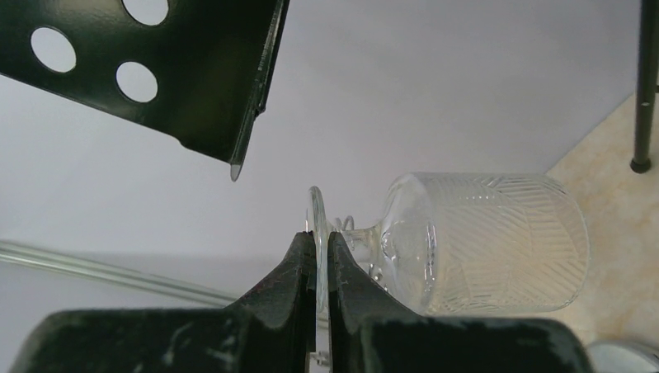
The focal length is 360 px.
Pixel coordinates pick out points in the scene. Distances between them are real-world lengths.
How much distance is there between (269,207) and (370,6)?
0.39 meters

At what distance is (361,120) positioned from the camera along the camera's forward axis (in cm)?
53.3

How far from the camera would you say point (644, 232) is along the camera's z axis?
40.0 centimetres

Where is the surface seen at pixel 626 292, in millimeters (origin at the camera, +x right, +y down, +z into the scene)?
(339, 121, 399)

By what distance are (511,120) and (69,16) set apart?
0.52 metres

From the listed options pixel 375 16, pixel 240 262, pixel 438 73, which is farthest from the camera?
pixel 240 262

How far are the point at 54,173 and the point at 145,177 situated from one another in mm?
166

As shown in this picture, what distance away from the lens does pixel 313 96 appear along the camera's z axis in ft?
1.68

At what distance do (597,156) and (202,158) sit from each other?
1.952 ft

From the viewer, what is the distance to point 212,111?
0.19m

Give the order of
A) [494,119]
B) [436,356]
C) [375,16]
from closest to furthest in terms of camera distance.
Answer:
[436,356]
[375,16]
[494,119]

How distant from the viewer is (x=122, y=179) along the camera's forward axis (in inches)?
25.15

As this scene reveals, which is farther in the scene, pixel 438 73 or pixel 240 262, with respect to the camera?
pixel 240 262

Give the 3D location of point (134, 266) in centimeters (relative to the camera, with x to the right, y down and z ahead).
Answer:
(-45.8, 18.9, 83.3)

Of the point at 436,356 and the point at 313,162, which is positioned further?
the point at 313,162

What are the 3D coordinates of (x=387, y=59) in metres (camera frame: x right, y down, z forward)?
(0.075, -0.166, 0.467)

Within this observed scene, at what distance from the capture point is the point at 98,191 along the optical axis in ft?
2.17

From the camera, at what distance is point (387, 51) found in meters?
0.46

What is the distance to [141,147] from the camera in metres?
0.59

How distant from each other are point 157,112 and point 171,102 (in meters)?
0.01

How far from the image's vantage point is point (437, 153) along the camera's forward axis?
566mm

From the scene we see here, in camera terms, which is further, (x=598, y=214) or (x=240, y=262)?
(x=240, y=262)

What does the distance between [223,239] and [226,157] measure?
1.902 ft
